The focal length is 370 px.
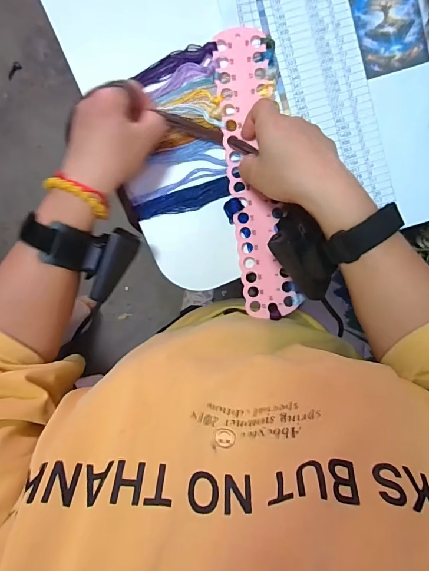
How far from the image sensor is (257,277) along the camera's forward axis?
1.310ft

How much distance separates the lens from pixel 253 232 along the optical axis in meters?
0.395

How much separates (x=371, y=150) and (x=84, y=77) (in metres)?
0.310

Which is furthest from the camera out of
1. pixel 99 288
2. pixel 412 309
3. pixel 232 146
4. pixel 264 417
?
pixel 232 146

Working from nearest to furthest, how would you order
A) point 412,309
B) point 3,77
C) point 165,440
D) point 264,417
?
1. point 165,440
2. point 264,417
3. point 412,309
4. point 3,77

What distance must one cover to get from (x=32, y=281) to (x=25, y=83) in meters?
1.336

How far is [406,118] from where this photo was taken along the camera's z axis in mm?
398

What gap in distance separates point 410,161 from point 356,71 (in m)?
0.111

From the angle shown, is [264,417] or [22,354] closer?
[264,417]

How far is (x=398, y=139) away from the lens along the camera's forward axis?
40.2 cm

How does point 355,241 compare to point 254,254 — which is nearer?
point 355,241

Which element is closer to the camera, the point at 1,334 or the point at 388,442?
the point at 388,442

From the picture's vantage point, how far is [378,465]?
203 millimetres

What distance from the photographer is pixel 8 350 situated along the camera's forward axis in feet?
0.964

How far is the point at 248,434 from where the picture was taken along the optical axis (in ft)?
0.763

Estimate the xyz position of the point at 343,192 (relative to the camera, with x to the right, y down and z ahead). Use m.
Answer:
(0.103, -0.074, 0.298)

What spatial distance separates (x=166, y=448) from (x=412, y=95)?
1.372 feet

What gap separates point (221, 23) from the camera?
0.402 meters

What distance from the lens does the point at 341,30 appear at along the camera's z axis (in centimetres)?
38.8

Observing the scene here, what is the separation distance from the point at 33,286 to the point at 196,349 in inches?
5.65

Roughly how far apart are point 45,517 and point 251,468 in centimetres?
10.8

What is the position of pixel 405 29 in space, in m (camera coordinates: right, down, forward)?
(0.200, -0.268, 0.391)

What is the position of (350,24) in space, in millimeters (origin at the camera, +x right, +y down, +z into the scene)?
(141, -270, 387)
